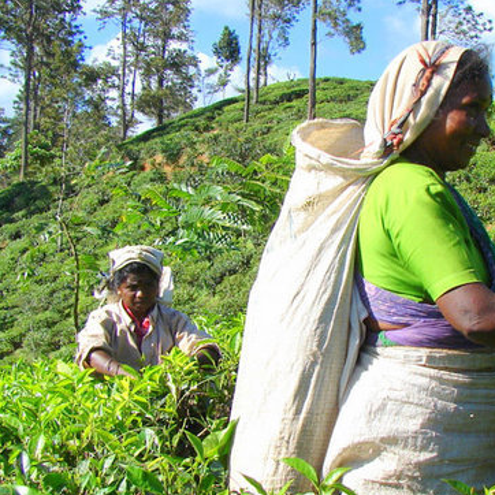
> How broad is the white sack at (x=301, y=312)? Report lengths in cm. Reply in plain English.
Measured across, the white sack at (x=301, y=312) comes to 22.3 cm.
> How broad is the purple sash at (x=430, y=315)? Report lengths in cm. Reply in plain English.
Measured across, the purple sash at (x=430, y=315) comes to 29.9 cm.
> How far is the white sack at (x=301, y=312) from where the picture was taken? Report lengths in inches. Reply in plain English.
The white sack at (x=301, y=312) appears at a camera distance of 72.8 in.
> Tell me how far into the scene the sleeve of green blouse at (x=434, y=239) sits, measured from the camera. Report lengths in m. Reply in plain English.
Seen from the camera, the sleeve of green blouse at (x=434, y=239) lies at a depth of 1.705 m.
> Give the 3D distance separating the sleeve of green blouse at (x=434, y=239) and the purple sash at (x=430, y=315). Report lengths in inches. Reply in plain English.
The vector from the sleeve of green blouse at (x=434, y=239) to the purple sash at (x=430, y=315) has a length of 6.1 in.
